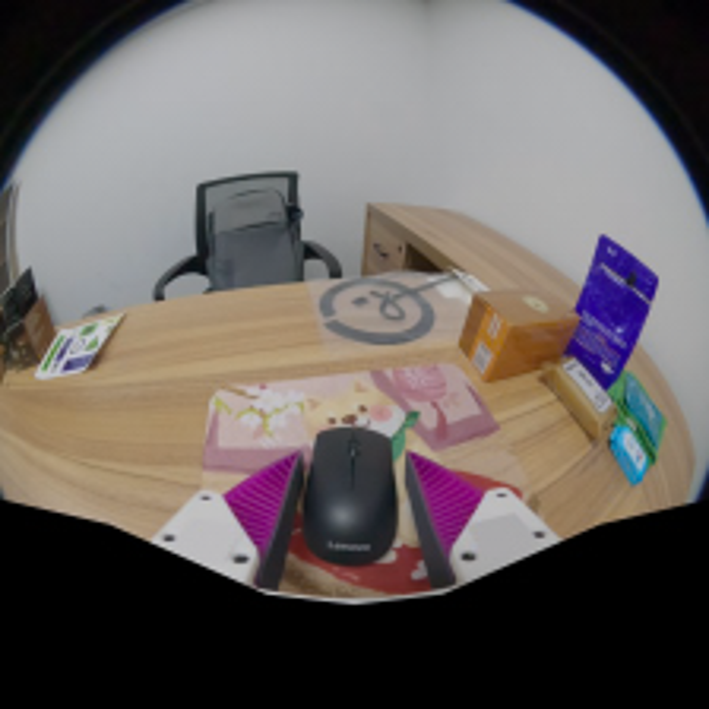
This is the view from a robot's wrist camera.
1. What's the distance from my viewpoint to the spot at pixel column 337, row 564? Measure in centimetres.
Around 13.5 centimetres.
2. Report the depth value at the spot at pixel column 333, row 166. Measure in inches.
Somewhere near 47.0 inches.
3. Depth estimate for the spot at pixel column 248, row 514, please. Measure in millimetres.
I'd say 92 millimetres.
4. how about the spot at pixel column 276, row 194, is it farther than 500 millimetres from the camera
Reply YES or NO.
YES
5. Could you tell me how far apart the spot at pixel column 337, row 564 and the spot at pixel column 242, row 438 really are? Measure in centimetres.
Around 12.2 centimetres, point to point.
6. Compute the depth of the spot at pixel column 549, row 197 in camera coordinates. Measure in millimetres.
Roughly 658 millimetres.
